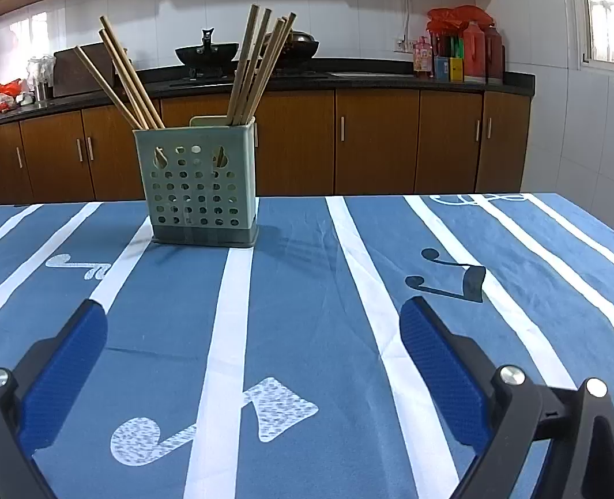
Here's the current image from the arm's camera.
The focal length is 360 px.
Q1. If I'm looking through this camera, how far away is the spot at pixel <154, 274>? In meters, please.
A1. 0.353 m

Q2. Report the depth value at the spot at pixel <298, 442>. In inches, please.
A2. 7.8 in

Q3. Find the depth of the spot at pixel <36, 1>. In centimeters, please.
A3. 128.4 cm

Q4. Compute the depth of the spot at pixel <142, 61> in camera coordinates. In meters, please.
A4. 1.665 m

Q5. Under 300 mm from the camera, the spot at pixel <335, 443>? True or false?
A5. True

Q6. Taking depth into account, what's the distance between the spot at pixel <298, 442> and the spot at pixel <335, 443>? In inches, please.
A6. 0.9 in

